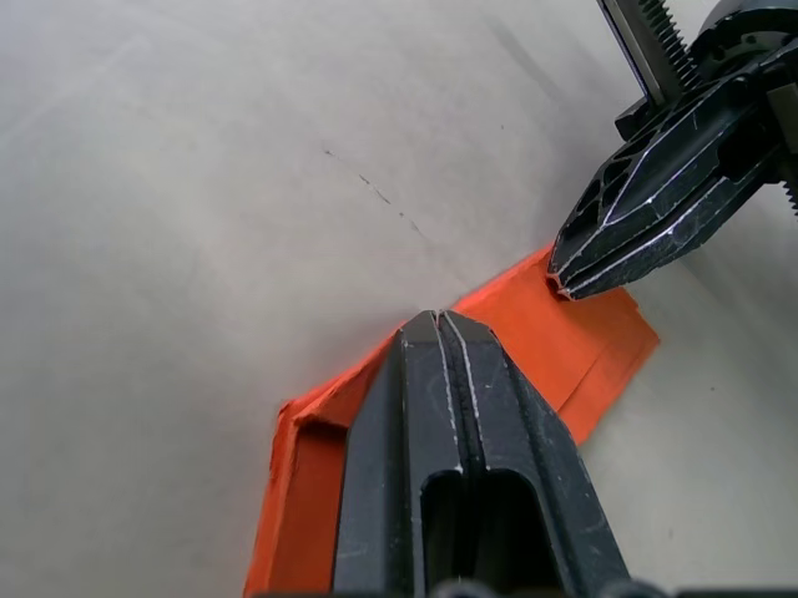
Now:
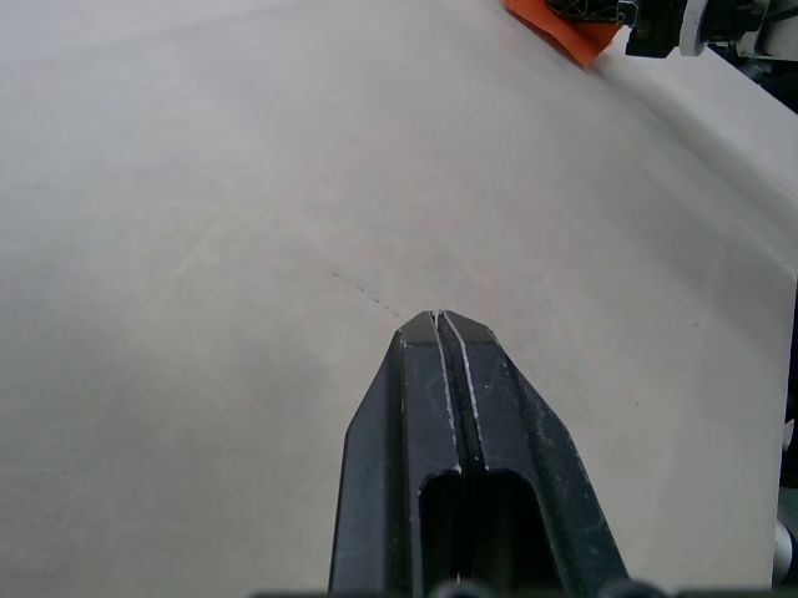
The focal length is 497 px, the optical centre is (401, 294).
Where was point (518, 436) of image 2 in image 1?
on the gripper
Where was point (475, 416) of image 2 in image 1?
on the gripper
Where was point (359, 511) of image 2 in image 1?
on the gripper
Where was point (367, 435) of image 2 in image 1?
on the gripper
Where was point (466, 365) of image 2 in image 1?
on the gripper
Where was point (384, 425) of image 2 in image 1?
on the gripper
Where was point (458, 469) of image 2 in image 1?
on the gripper
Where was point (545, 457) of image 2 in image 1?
on the gripper
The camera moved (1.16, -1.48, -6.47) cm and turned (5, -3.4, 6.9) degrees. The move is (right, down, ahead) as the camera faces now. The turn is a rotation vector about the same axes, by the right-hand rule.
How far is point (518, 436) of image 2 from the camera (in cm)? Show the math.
In image 1: it moves with the camera, so can't triangulate
Estimated depth ≈ 6.3 cm
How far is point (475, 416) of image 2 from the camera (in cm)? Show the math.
In image 1: it moves with the camera, so can't triangulate
Estimated depth ≈ 6.5 cm
